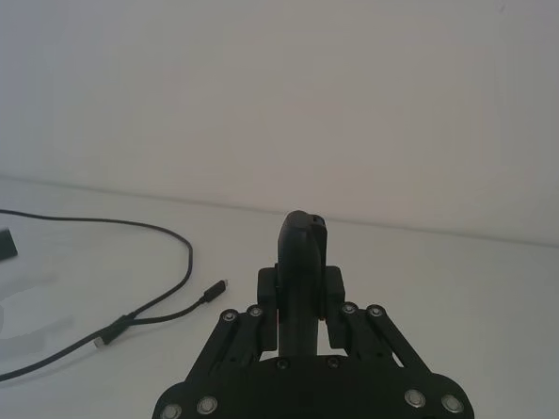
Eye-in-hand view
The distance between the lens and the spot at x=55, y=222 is 504 millimeters.
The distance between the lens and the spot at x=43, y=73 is 546 millimeters.
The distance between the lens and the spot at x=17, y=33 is 520 millimeters.
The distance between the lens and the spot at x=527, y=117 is 456 millimeters.
